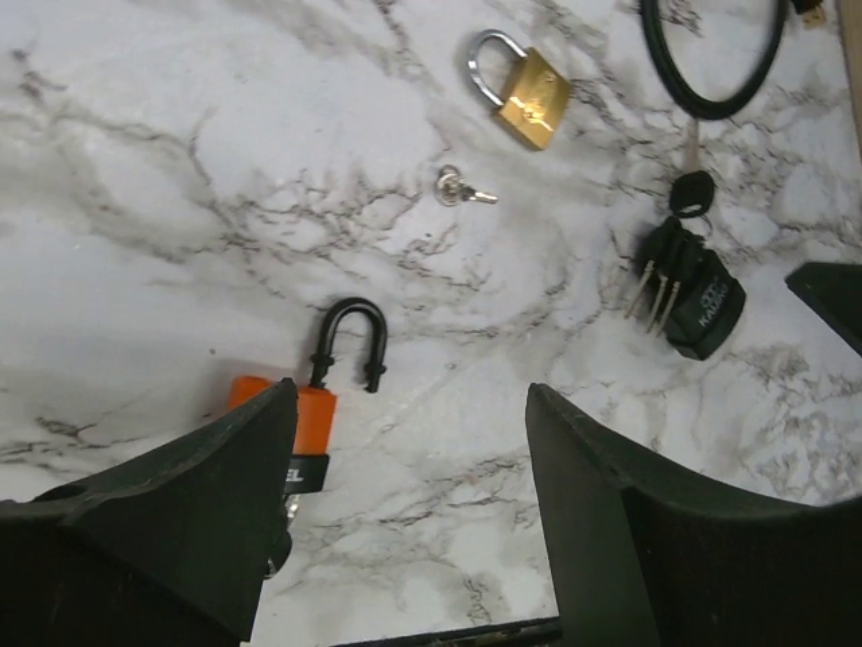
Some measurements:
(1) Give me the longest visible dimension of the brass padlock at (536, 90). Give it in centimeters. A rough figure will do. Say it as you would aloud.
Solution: six centimetres
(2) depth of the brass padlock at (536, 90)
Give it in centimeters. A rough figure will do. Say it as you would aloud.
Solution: twenty-five centimetres
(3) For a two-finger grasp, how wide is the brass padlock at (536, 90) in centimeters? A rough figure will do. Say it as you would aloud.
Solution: three centimetres
